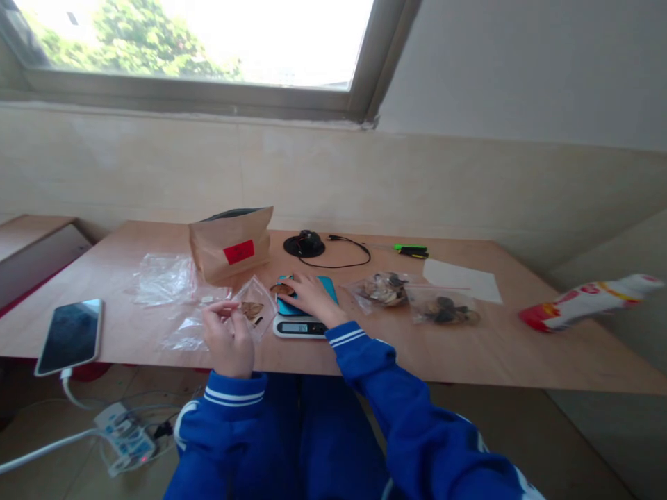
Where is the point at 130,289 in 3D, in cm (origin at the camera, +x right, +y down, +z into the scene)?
(-44.5, 11.8, 40.4)

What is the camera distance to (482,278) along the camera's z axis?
0.678 m

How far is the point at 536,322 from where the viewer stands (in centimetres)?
55.4

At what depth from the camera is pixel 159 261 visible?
1.509 ft

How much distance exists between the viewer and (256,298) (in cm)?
39.0

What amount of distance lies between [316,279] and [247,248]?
0.561 ft

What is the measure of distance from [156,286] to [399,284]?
0.543 metres

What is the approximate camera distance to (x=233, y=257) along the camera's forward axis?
436 millimetres

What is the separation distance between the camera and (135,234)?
0.569 meters

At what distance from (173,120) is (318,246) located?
1.753ft

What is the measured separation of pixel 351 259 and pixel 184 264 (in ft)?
1.465

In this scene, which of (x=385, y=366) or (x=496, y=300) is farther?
(x=496, y=300)

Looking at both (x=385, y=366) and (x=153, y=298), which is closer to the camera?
(x=385, y=366)

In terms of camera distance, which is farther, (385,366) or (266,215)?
(266,215)

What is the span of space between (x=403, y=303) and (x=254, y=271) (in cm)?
35.5

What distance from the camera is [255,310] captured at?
1.180ft

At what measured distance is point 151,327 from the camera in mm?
357

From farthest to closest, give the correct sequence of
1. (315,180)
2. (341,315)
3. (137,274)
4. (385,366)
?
1. (315,180)
2. (137,274)
3. (341,315)
4. (385,366)

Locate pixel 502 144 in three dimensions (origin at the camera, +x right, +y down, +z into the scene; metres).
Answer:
(0.355, -0.306, 0.580)

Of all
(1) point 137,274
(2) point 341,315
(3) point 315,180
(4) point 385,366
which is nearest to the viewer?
(4) point 385,366

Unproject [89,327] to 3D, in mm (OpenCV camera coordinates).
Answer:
(-439, 187, 315)

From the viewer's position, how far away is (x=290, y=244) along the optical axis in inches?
25.61

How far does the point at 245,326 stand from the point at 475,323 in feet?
1.578
